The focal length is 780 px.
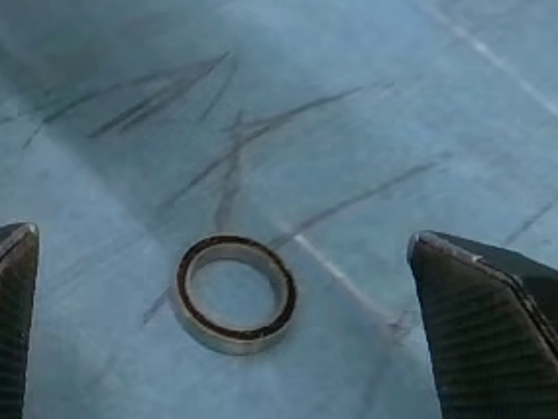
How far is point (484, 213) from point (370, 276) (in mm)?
30

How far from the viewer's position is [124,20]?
0.526 ft

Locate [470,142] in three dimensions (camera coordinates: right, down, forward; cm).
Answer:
(3.8, -1.4, 16.5)

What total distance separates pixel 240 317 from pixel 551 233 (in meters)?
0.07

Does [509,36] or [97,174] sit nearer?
[97,174]

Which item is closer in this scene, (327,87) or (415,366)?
(415,366)

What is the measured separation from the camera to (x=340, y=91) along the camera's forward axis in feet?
0.54

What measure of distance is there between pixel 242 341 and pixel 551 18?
0.13m

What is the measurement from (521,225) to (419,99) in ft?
0.11

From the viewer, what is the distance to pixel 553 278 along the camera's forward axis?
8.7 centimetres

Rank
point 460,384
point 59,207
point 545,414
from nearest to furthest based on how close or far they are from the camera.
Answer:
1. point 545,414
2. point 460,384
3. point 59,207

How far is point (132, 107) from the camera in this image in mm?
146

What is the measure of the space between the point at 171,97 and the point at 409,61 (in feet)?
0.18

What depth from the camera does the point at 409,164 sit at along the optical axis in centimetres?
15.7

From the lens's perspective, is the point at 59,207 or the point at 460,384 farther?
the point at 59,207

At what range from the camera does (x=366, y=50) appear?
0.17m

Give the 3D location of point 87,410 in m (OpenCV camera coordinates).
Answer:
(-0.027, 0.029, 0.110)

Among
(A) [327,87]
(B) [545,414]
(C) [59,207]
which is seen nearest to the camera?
(B) [545,414]

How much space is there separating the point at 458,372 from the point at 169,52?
0.09m

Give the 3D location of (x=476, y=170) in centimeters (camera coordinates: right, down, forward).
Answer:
(3.8, -0.8, 16.0)

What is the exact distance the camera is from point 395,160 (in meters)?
0.16

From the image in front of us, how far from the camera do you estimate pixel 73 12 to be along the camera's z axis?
0.517 ft

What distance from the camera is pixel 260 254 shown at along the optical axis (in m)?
0.13
